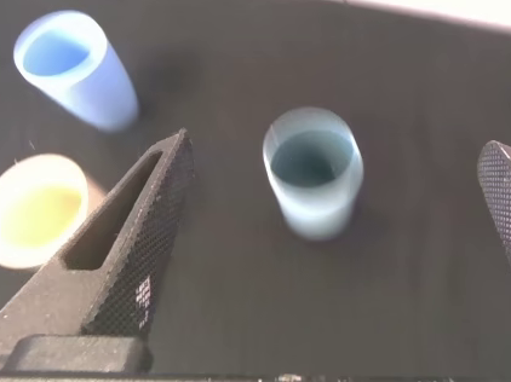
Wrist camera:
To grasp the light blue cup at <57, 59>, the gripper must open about 7.8 cm.
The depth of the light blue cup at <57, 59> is 38.3 cm.
